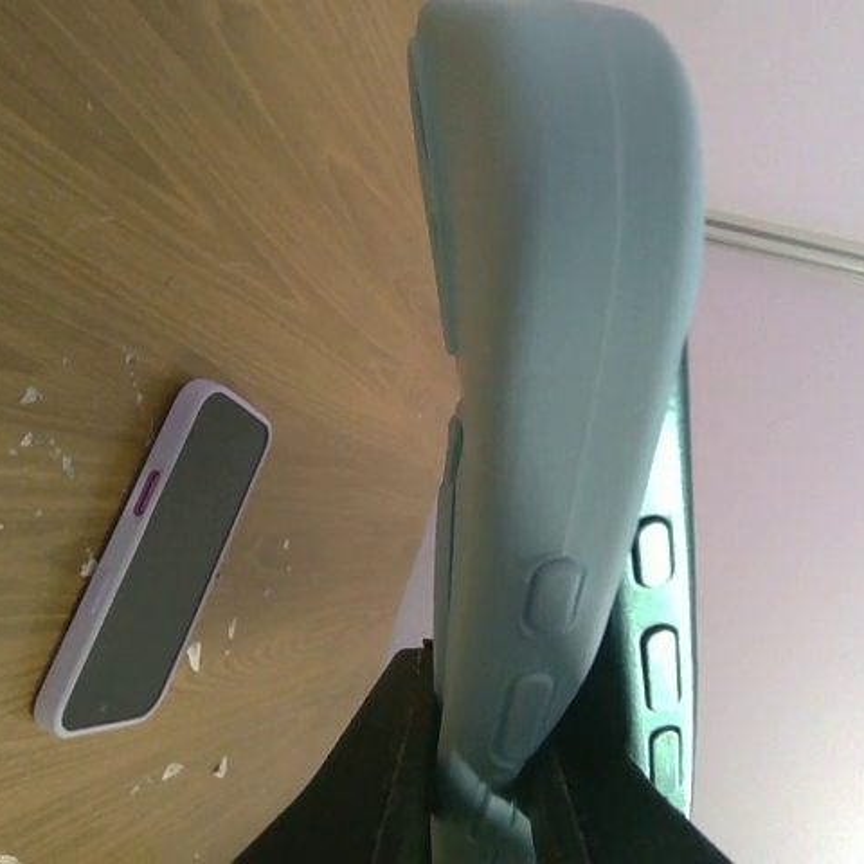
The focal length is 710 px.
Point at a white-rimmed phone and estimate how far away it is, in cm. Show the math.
Location: (116, 661)
Edges: (82, 733), (238, 397)
Size in pixels = √((238 − 82)² + (733 − 397)²) = 370 px
Actual size ≈ 15.0 cm
Depth = focal length × actual size ÷ size in pixels = 710 × 15.0 ÷ 370 = 28.8 cm
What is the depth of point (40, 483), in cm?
23.8
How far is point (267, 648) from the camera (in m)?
0.461
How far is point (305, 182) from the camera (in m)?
0.342
